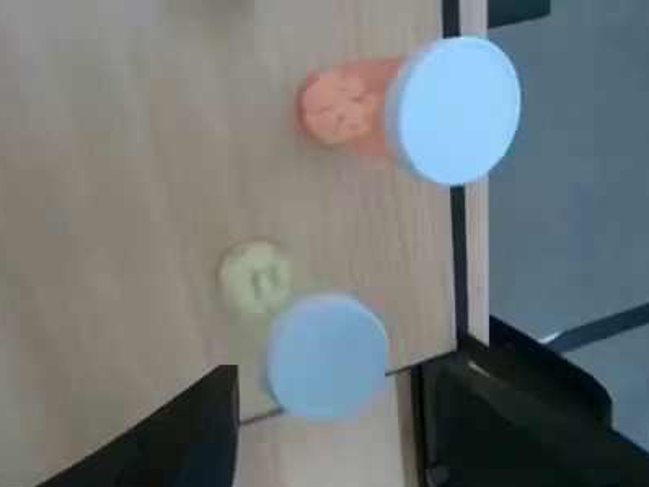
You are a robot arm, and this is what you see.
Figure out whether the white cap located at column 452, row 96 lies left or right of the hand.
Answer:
Right
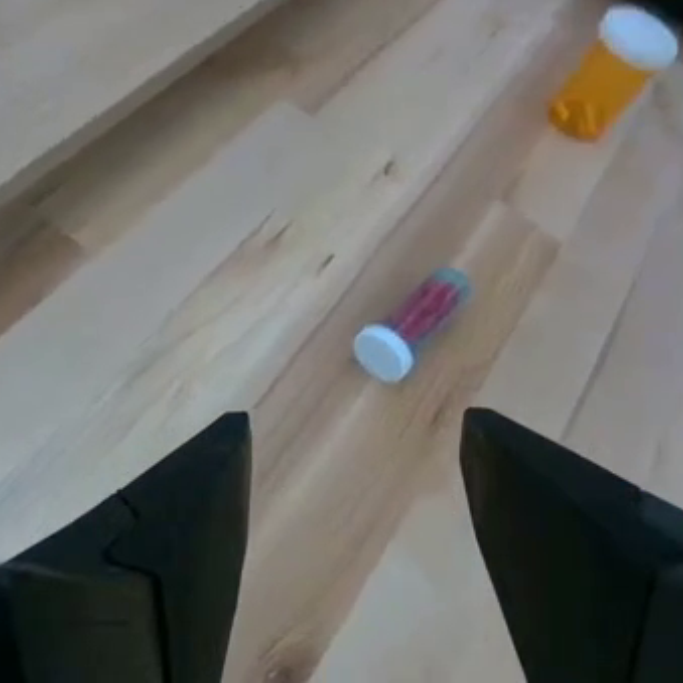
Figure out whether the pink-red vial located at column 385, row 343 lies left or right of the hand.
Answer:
Right
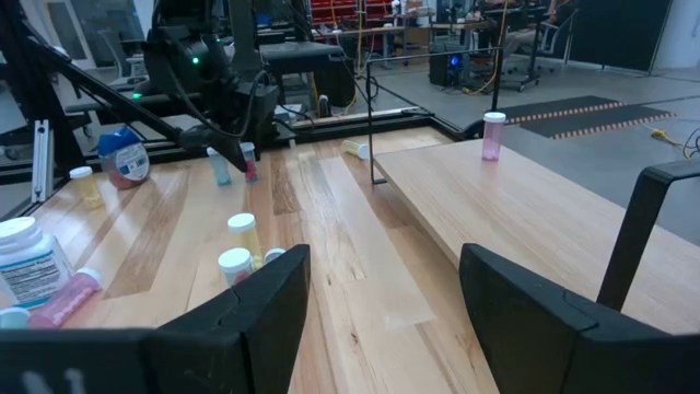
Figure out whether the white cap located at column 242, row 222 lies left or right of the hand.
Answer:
Left
